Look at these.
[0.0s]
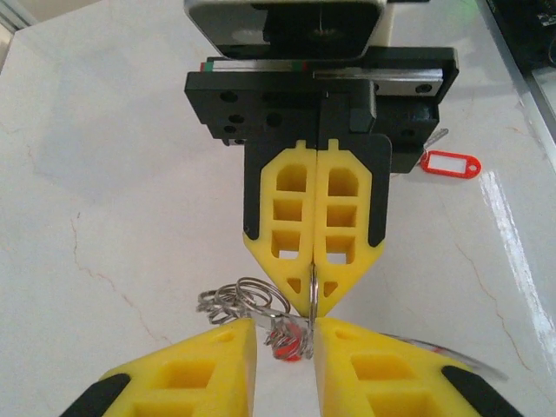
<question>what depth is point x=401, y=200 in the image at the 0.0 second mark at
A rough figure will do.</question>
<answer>299 millimetres.</answer>
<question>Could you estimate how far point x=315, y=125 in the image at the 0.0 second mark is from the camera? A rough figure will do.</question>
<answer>125 millimetres.</answer>
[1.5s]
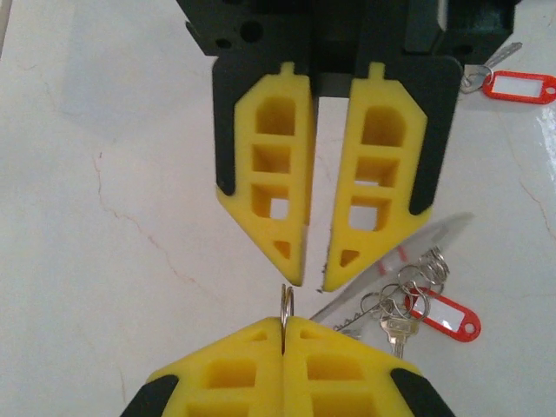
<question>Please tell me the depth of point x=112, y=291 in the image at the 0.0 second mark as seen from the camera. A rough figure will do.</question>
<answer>346 millimetres.</answer>
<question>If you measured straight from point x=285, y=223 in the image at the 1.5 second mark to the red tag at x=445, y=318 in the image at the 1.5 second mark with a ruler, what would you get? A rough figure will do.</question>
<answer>183 millimetres.</answer>
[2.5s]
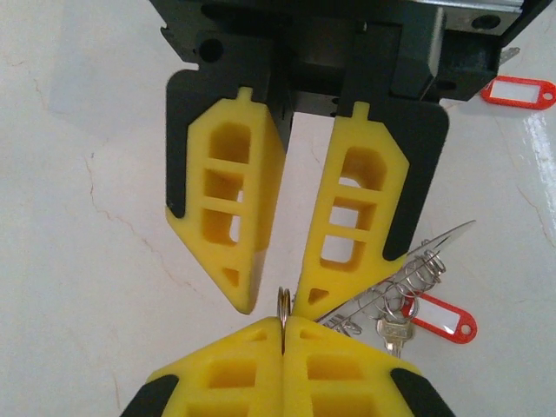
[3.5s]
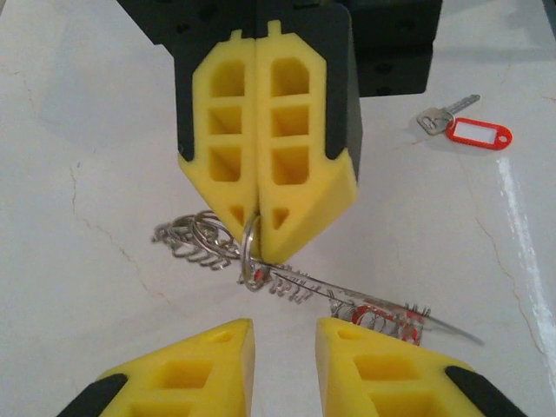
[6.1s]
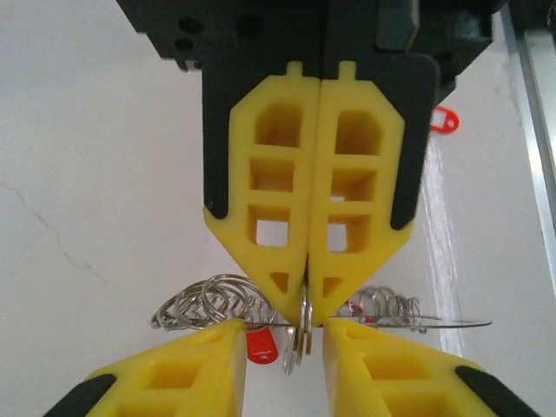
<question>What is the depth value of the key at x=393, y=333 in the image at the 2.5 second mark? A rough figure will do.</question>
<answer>237 millimetres.</answer>
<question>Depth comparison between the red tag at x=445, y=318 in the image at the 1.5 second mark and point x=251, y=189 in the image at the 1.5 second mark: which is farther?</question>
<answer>The red tag at x=445, y=318 in the image at the 1.5 second mark.</answer>
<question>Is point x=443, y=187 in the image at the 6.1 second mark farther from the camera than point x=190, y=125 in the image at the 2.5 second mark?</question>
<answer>Yes.</answer>
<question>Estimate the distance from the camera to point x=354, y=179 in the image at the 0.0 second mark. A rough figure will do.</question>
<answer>121 millimetres.</answer>
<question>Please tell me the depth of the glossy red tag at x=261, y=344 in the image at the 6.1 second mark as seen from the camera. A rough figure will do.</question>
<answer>243 millimetres.</answer>
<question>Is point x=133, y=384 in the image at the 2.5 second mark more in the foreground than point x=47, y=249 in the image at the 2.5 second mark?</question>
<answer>Yes.</answer>
